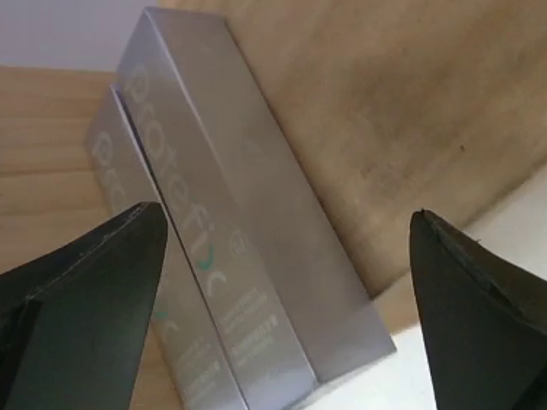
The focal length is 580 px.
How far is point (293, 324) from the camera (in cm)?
18.7
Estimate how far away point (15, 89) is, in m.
0.294
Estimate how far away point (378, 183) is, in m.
0.206
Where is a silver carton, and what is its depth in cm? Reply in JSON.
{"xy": [299, 324], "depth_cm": 18.8}
